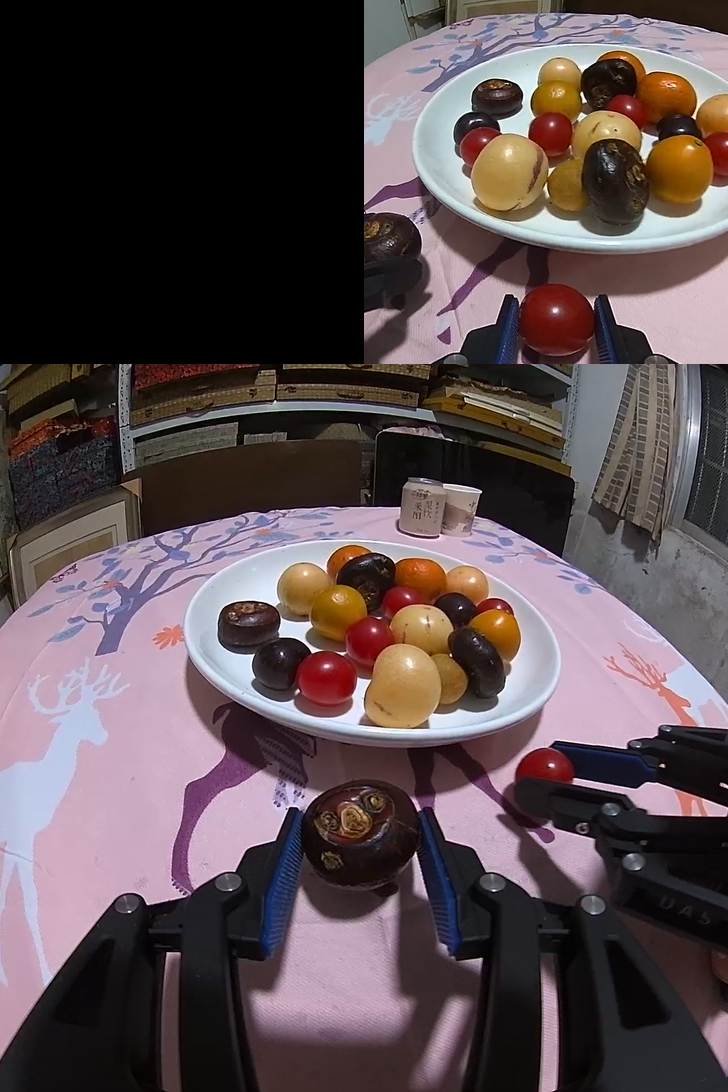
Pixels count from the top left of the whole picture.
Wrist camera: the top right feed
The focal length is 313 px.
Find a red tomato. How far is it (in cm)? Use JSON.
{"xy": [556, 319], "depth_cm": 10.9}
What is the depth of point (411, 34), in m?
1.22
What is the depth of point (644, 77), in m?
0.21
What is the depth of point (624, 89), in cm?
21.0
